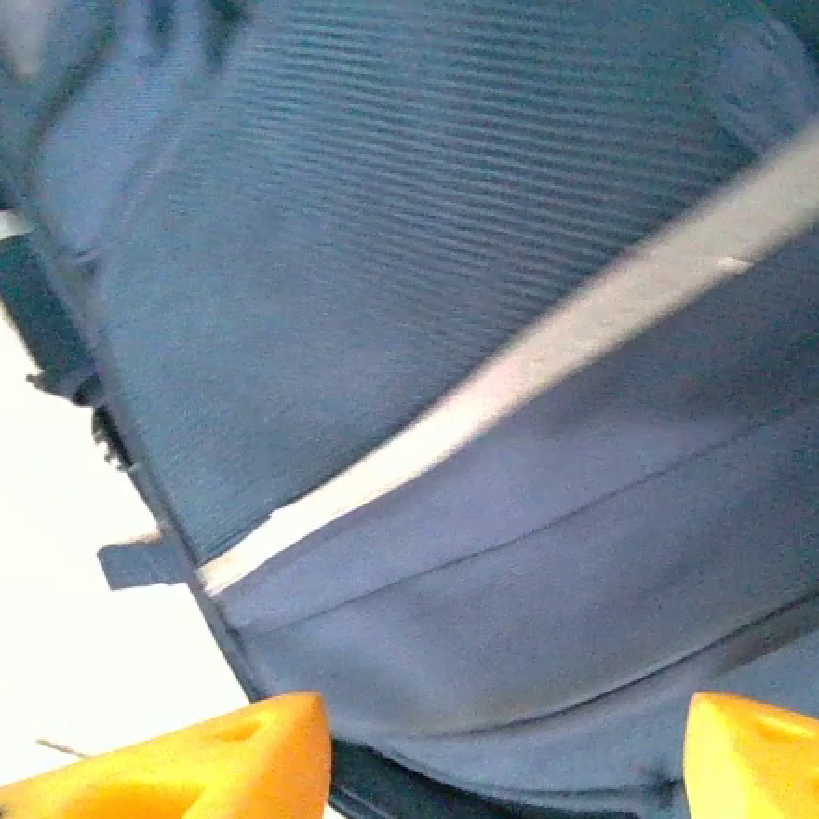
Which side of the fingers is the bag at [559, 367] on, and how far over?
0.4 inches to the right.
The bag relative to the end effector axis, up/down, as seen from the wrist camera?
1.1 inches up.
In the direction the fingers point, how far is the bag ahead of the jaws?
2.4 inches.
